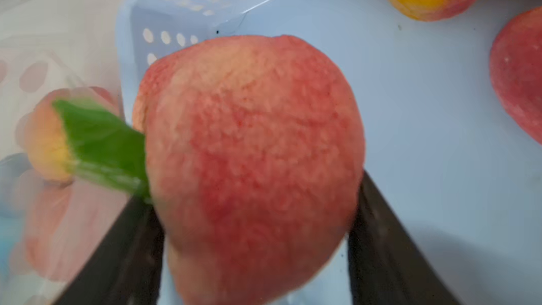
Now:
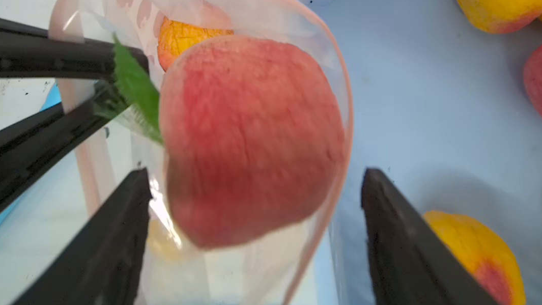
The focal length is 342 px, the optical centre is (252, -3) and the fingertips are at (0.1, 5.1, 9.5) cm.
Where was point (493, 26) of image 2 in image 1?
[423, 16]
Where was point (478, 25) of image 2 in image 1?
[409, 15]
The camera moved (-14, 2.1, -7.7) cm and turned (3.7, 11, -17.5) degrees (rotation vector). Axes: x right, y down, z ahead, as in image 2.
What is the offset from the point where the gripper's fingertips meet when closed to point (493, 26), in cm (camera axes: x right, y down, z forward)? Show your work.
Same point in image 1: (423, 16)
Lens distortion: small
Corrected for the turn = (423, 16) rotated by (-3.7, -11, 17.5) degrees = (334, 74)
Parallax in x = 334 − 493 = -159 px
Pixels from centre = 334 − 252 = 82 px
Depth = (focal length × move right − pixels from centre × move ahead) ÷ parallax = (342 × (-14) − 82 × (-7.7)) ÷ (-159) = (-4788 − (-631.4)) ÷ (-159) = -4156.6 ÷ (-159) = 26.1 cm
Right of the camera ≈ 18.5 cm
Down from the camera ≈ 2.0 cm
From the fingertips = (right, down, depth) − fingertips = (18.5, 2.0, 26.1) − (0.1, 5.1, 9.5) = (18.4, -3.1, 16.6) cm
Between the fingers? no
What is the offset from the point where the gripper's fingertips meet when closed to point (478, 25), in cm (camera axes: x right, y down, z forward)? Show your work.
Same point in image 1: (409, 15)
Lens distortion: small
Corrected for the turn = (409, 15) rotated by (-3.7, -11, 17.5) degrees = (322, 70)
Parallax in x = 322 − 478 = -156 px
Pixels from centre = 322 − 252 = 70 px
Depth = (focal length × move right − pixels from centre × move ahead) ÷ parallax = (342 × (-14) − 70 × (-7.7)) ÷ (-156) = (-4788 − (-539)) ÷ (-156) = -4249 ÷ (-156) = 27.2 cm
Right of the camera ≈ 18.0 cm
Down from the camera ≈ 2.0 cm
From the fingertips = (right, down, depth) − fingertips = (18.0, 2.0, 27.2) − (0.1, 5.1, 9.5) = (17.9, -3.1, 17.7) cm
Between the fingers? no
